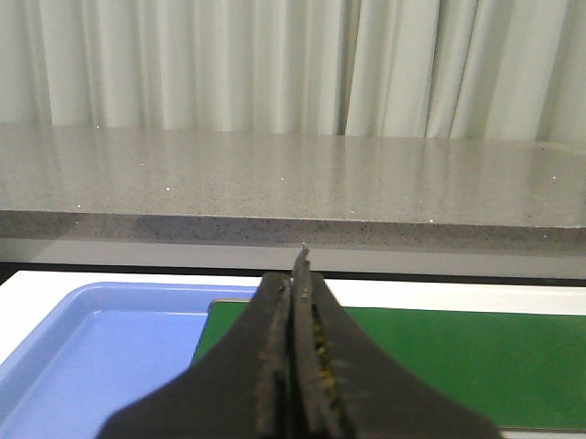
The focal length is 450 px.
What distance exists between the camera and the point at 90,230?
24.83 inches

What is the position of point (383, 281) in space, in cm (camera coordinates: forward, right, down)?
(65.2, 13.0, 11.9)

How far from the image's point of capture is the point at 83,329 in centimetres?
52.7

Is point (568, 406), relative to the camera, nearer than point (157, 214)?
Yes

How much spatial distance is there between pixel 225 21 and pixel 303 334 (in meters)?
1.101

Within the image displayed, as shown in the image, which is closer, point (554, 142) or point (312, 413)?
point (312, 413)

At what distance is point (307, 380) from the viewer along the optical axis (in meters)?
0.077

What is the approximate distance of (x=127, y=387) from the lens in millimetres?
445

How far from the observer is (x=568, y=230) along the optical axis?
63.2 cm

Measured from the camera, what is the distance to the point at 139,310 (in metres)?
0.559

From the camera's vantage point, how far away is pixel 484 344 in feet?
1.376

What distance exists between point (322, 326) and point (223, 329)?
0.355 m

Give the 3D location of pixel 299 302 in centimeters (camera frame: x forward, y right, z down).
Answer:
(10.4, 0.1, 2.4)

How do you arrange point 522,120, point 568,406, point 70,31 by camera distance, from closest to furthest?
1. point 568,406
2. point 70,31
3. point 522,120

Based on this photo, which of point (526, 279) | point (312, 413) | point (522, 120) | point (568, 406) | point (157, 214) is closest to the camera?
point (312, 413)

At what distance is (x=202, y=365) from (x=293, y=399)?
0.066ft

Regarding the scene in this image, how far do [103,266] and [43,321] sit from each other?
0.567 ft

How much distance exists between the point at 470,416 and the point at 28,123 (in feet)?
4.360

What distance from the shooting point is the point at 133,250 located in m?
0.650

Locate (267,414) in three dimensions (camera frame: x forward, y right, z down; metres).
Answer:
(0.061, -0.003, 0.029)

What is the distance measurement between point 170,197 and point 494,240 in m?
0.478

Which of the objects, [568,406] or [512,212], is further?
[512,212]

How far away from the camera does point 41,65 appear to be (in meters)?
1.106
